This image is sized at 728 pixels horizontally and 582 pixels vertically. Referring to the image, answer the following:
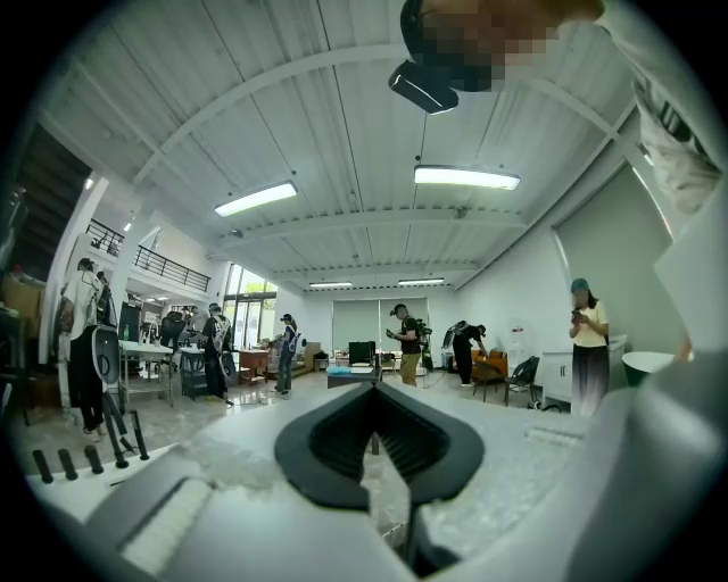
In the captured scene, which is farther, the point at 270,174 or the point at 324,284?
the point at 324,284

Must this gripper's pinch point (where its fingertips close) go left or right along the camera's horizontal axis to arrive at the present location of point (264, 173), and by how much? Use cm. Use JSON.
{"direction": "left", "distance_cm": 120.4}

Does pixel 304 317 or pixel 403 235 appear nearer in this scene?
pixel 403 235

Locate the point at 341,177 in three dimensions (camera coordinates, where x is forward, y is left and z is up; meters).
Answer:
(1.734, 0.317, 1.346)

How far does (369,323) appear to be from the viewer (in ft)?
14.70

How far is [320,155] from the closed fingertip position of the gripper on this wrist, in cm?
204.7

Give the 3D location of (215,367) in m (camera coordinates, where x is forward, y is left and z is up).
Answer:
(1.956, 2.321, -1.104)

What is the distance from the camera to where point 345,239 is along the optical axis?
2964 mm

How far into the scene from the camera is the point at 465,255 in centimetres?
337.2

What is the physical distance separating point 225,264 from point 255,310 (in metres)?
1.88

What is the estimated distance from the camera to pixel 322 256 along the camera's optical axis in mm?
3543

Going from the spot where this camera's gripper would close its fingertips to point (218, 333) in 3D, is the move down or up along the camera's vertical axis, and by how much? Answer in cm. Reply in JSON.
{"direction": "down", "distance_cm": 53.4}

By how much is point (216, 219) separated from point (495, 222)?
14.120ft

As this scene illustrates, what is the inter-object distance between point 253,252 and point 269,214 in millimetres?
1430

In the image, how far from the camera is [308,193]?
6.336 ft

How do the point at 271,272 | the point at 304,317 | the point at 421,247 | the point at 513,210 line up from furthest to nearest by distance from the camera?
1. the point at 304,317
2. the point at 271,272
3. the point at 421,247
4. the point at 513,210

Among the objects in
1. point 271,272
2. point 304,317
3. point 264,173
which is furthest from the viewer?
point 304,317

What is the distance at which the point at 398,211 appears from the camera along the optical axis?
223.8cm

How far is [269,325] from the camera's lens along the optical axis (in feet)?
14.69

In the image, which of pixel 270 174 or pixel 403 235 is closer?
pixel 270 174

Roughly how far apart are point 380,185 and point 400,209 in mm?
509

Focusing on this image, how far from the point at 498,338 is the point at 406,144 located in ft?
12.36

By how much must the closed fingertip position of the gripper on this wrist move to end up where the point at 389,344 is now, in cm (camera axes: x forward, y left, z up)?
(423.8, -51.7, -125.9)

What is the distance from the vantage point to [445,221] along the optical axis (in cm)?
215.5

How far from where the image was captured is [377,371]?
166.3cm

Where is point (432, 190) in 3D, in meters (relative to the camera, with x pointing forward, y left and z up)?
(1.886, -0.794, 1.314)

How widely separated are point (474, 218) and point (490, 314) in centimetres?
235.5
